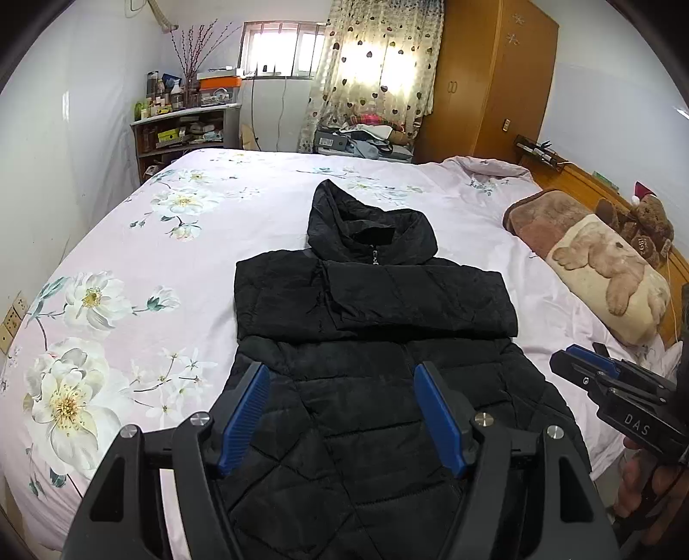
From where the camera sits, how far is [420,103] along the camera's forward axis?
1543mm

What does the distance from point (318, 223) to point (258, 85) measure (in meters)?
1.743

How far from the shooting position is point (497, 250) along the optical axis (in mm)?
682

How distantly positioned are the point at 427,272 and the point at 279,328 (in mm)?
271

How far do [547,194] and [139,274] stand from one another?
4.368 ft

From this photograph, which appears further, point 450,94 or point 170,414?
point 450,94

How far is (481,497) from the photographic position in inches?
1.67

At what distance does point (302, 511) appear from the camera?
174mm

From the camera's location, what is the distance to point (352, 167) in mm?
1034

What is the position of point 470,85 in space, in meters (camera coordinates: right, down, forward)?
(0.793, -1.273, 1.084)

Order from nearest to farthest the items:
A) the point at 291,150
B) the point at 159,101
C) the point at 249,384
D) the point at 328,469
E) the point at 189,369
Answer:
the point at 249,384 → the point at 328,469 → the point at 189,369 → the point at 159,101 → the point at 291,150

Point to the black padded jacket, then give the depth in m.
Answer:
[370,353], 0.334 m

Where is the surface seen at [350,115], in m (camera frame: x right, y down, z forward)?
(0.078, -1.324, 1.637)

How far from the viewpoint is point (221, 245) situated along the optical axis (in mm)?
499

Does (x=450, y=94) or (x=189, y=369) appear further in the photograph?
(x=450, y=94)

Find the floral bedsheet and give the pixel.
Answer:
(129, 276)

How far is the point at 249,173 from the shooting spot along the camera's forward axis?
0.821m

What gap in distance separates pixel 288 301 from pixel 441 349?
0.760 ft

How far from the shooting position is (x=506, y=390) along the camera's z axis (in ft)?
1.003
